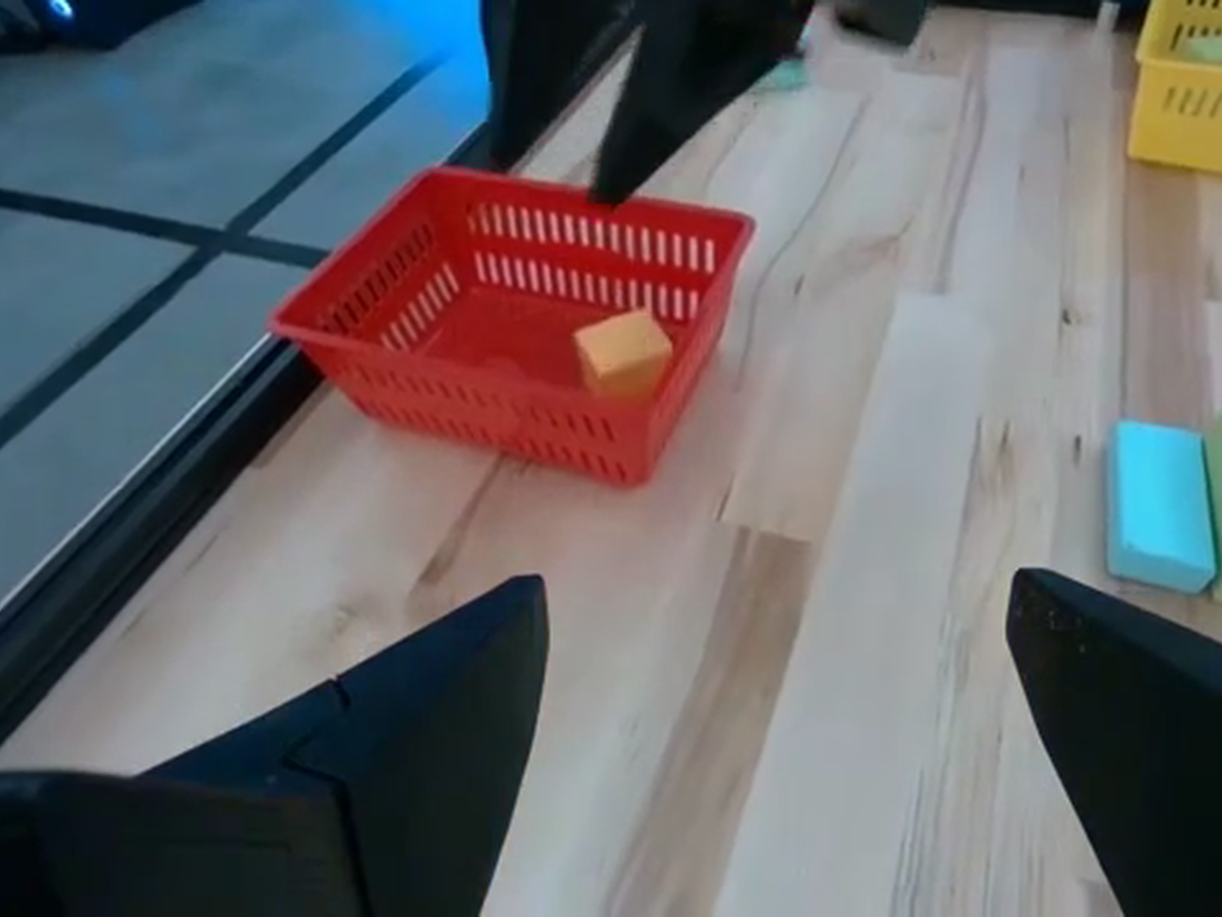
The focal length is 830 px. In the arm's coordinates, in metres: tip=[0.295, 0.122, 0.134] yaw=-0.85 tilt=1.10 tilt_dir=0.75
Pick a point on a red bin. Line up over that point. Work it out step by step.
Red bin: at (423, 385)
Spot straight below the gripper: (768, 915)
Offset right in the image ≈ -0.115 m
Offset up in the image ≈ 0.162 m
Image right, in the arm's axes = (cos(yaw), sin(yaw)) = (cos(-0.85), sin(-0.85)) = (0.660, -0.751)
Image up, in the arm's axes = (-sin(yaw), cos(yaw)) = (0.751, 0.660)
Move = offset right × image right + offset up × image up = -0.115 × (0.660, -0.751) + 0.162 × (0.751, 0.660) = (0.046, 0.193) m
Target = tip + move = (0.295, 0.122) + (0.046, 0.193) = (0.341, 0.315) m
Distance to move = √(0.046² + 0.193²) = 0.198 m
Already lined up (within 0.02 m)? 0.198 ≥ 0.02, so no
